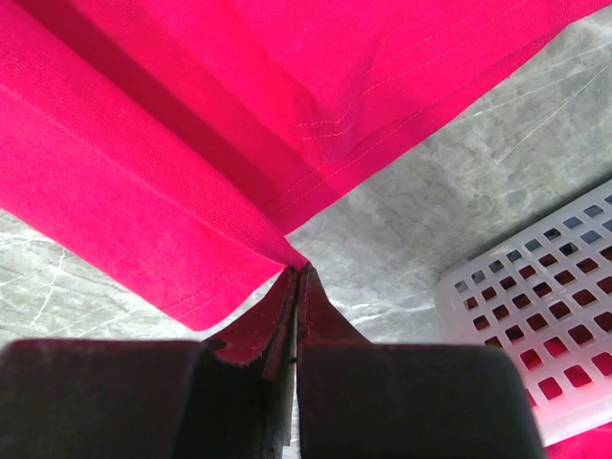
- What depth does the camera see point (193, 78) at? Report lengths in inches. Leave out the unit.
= 5.1
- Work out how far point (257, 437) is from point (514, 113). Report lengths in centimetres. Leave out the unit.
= 16.6
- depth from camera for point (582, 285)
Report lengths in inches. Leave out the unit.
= 6.3
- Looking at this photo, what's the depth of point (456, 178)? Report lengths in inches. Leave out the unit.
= 7.2
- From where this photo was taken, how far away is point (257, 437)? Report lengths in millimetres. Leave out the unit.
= 61
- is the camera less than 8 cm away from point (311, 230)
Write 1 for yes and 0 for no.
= 0
